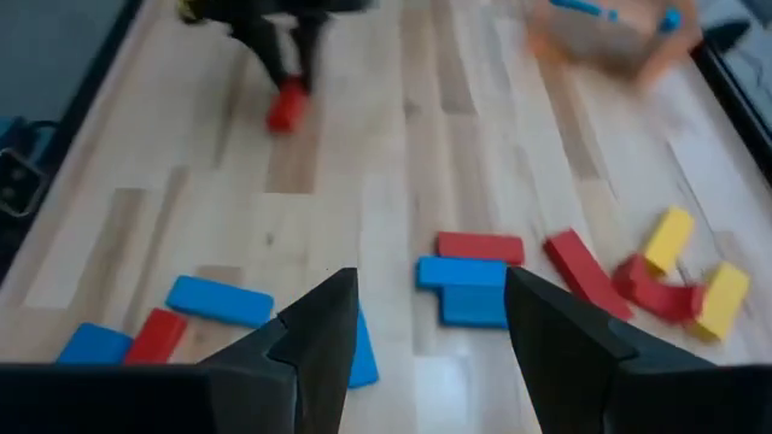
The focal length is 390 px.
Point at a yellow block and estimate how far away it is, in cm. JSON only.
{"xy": [727, 287], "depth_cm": 34.1}
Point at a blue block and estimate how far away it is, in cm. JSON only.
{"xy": [208, 299], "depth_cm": 29.2}
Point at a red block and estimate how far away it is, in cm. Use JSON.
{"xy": [164, 326], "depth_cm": 28.0}
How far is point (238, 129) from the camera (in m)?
0.397
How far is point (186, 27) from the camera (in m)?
0.470
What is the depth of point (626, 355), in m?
0.061
